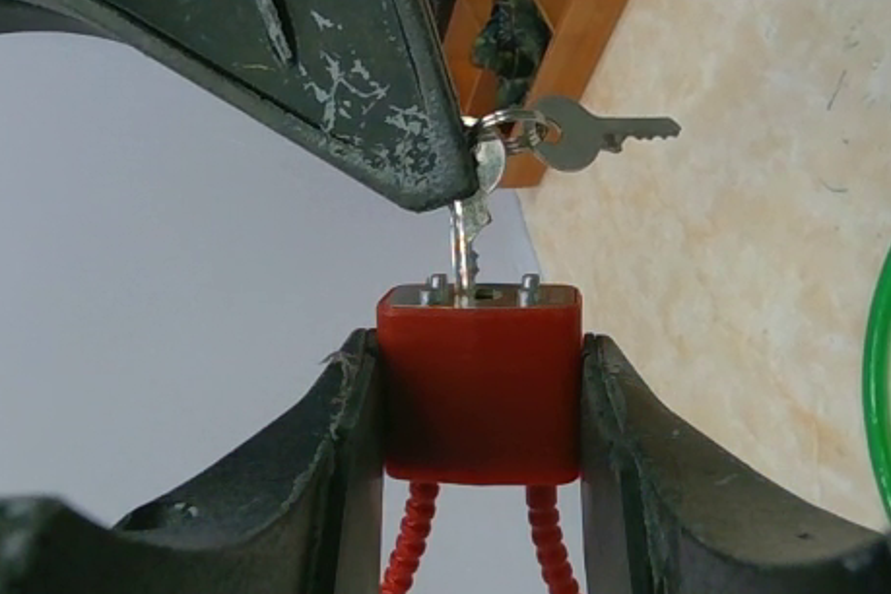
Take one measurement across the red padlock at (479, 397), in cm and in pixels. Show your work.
True size ≈ 3.1 cm
Edge pixels: (479, 286), (479, 484)
Size in pixels = 484 − 286 = 198 px
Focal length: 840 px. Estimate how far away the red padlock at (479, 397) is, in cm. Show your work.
Distance = focal length × true size ÷ size in pixels = 840 × 3.1 ÷ 198 = 13.2 cm
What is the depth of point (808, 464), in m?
0.515
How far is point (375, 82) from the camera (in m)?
0.133
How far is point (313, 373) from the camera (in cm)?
71.4
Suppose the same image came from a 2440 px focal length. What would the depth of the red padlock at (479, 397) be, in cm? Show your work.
Distance = focal length × true size ÷ size in pixels = 2440 × 3.1 ÷ 198 = 38.2 cm
